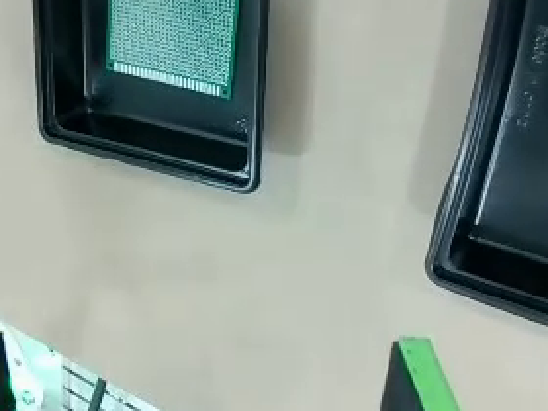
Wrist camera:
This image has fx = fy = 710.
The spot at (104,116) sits 38.3 cm from the camera.
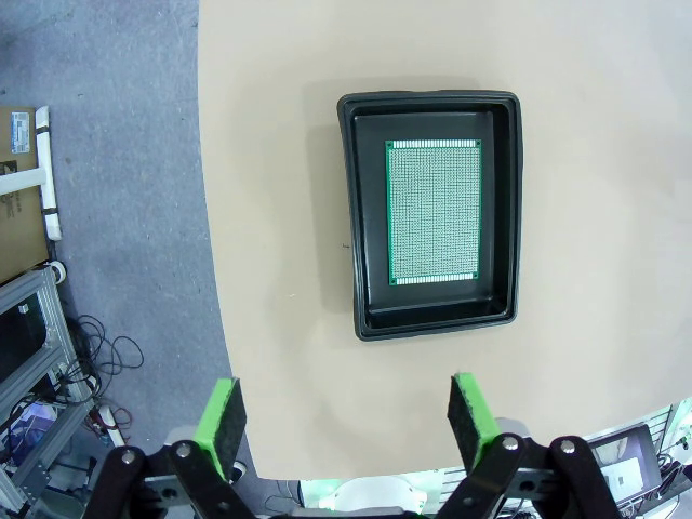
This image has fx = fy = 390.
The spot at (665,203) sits 31.8 cm from the camera.
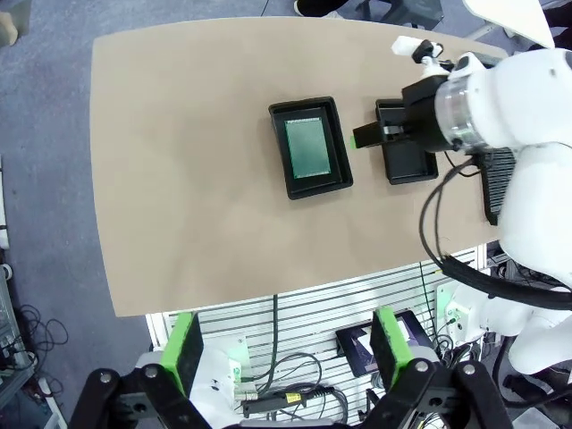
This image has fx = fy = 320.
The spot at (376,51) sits 67.4 cm from the camera.
